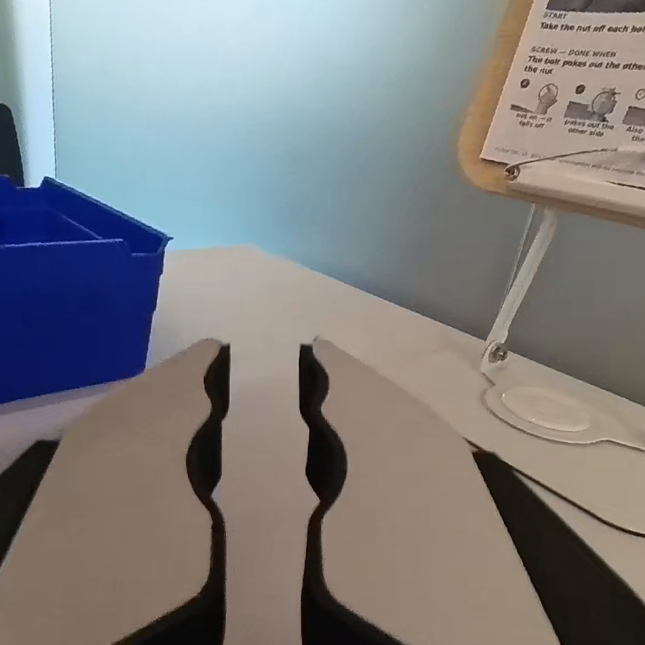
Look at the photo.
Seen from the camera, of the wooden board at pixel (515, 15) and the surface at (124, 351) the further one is the wooden board at pixel (515, 15).
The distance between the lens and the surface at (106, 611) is 62 mm.
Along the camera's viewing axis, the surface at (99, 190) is 1153 mm out.
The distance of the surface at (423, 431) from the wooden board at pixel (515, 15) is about 488 mm.
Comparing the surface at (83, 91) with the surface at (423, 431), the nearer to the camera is the surface at (423, 431).
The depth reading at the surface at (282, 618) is 233 mm.
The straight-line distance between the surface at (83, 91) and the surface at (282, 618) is 1150 mm.
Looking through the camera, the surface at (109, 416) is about 93 mm away.
